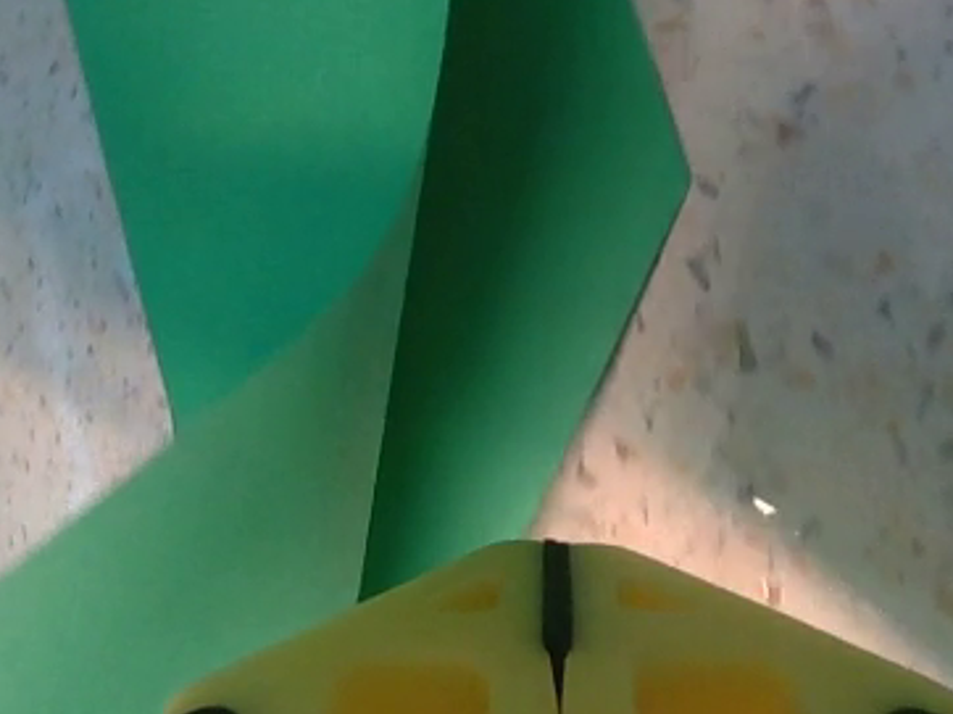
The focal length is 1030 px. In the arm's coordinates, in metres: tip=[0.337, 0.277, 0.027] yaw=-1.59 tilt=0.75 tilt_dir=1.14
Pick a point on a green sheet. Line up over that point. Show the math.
Green sheet: pixel (393, 219)
Going straight down, the gripper lands at: (680, 524)
Gap right in the picture ~ -0.038 m
Gap up in the picture ~ 0.028 m
Picture right, in the arm's axes = (cos(yaw), sin(yaw)) = (cos(-1.59), sin(-1.59)) = (-0.019, -1.000)
Picture up, in the arm's axes = (-sin(yaw), cos(yaw)) = (1.000, -0.019)
Move = gap right * picture right + gap up * picture up = -0.038 * (-0.019, -1.000) + 0.028 * (1.000, -0.019) = (0.029, 0.037) m
Goal = tip + move = (0.337, 0.277) + (0.029, 0.037) = (0.366, 0.314) m
Length of the move = sqrt(0.029**2 + 0.037**2) = 0.047 m
Lined up before the move (within 0.02 m)? 0.047 >= 0.02, so no
